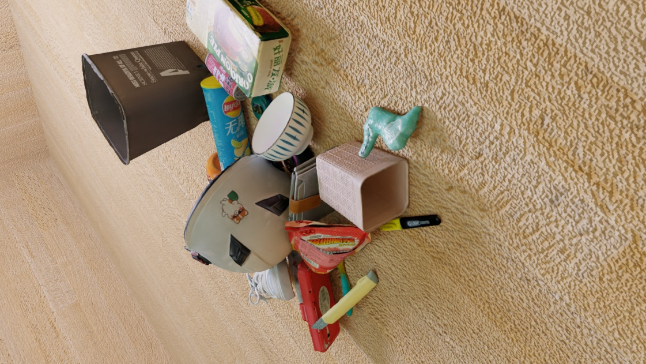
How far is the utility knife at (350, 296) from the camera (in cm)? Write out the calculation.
Edge pixels: (318, 329), (376, 273)
Physical span across the view ≈ 14.3 cm
Span in pixels = √((376 - 318)² + (329 - 273)²) = 81 px
Focal length ≈ 530 px
Depth = focal length · physical span / span in pixels = 530 · 14.3 / 81 = 93.6 cm
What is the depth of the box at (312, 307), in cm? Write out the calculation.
Edge pixels: (295, 251), (323, 352)
Physical span across the view ≈ 20.4 cm
Span in pixels = √((323 - 295)² + (352 - 251)²) = 105 px
Depth = focal length · physical span / span in pixels = 530 · 20.4 / 105 = 103.0 cm
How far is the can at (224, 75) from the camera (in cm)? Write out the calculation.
Edge pixels: (206, 55), (243, 100)
Physical span across the view ≈ 10.5 cm
Span in pixels = √((243 - 206)² + (100 - 55)²) = 58 px
Depth = focal length · physical span / span in pixels = 530 · 10.5 / 58 = 95.9 cm
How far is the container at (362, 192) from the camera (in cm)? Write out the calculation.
Edge pixels: (318, 186), (409, 186)
Physical span across the view ≈ 13.2 cm
Span in pixels = 409 - 318 = 91 px
Depth = focal length · physical span / span in pixels = 530 · 13.2 / 91 = 76.9 cm
